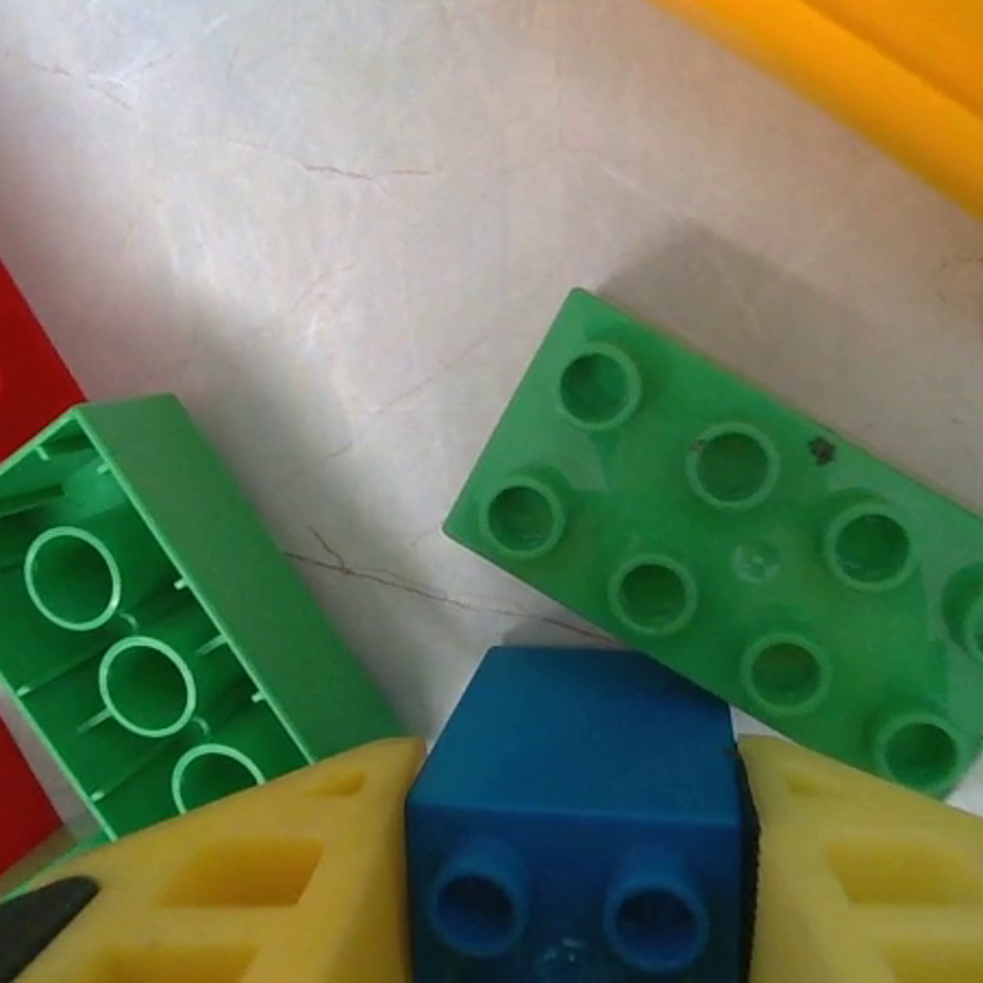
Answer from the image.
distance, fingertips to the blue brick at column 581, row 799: 1.8 centimeters
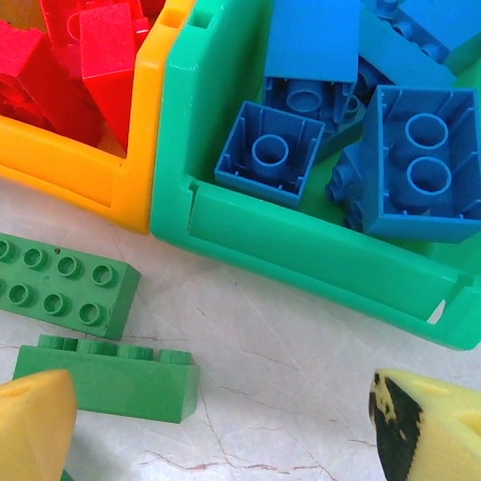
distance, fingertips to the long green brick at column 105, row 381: 6.2 centimeters
